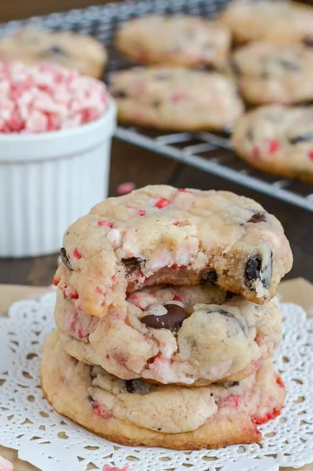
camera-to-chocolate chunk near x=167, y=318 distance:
34.0 cm
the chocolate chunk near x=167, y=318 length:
1.4 cm
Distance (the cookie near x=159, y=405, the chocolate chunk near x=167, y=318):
2.7 cm
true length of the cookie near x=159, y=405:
7.2 cm
